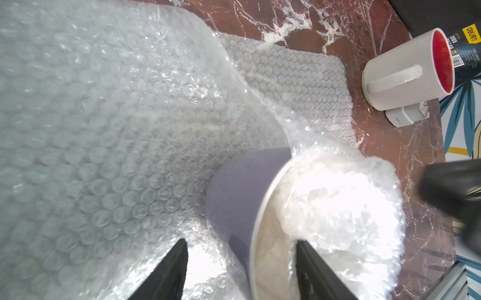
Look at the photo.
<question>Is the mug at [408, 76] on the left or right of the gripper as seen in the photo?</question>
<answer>right</answer>
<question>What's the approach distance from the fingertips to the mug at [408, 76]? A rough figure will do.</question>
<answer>approx. 163 millimeters</answer>
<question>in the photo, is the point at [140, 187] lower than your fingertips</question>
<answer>no</answer>
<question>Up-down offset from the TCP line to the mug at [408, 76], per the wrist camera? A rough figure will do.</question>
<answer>up: 69 millimeters</answer>
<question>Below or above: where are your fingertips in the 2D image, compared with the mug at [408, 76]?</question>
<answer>below</answer>
